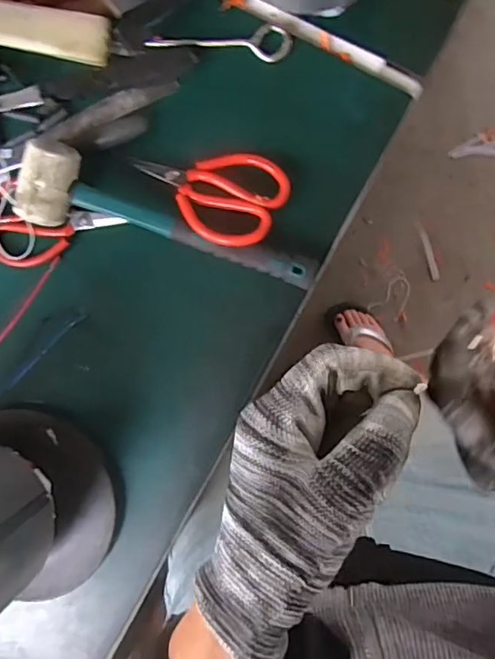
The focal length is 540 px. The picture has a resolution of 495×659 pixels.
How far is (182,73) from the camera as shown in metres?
0.523

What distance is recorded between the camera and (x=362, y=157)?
1.719 ft

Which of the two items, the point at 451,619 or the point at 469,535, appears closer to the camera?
the point at 451,619

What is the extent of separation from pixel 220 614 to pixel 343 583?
0.483ft

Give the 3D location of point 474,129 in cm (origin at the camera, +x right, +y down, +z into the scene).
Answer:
(48.5, -42.8, 115.9)

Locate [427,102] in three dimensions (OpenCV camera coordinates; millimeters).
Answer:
(380, -480, 1145)

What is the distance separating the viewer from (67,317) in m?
0.551

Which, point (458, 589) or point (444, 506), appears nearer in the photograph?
point (458, 589)

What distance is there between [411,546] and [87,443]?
1.073 ft

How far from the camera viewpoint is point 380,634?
25.9 centimetres

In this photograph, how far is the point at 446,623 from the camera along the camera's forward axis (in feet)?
0.931

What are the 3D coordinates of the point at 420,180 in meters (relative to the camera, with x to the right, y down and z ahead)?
(0.376, -0.324, 1.180)

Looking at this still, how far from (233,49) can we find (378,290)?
2.617 ft

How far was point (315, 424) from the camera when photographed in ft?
0.751

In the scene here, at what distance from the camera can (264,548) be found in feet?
0.699

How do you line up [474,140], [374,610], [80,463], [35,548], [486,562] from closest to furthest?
[374,610], [486,562], [35,548], [80,463], [474,140]

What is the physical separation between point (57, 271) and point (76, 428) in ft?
0.521

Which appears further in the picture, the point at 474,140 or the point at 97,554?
the point at 474,140

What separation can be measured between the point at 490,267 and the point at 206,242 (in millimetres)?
883

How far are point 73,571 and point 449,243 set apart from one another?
38.86 inches

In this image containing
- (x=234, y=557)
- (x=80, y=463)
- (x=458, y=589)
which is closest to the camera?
(x=234, y=557)

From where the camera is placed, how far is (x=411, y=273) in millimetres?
1208

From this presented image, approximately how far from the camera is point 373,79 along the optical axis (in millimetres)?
506
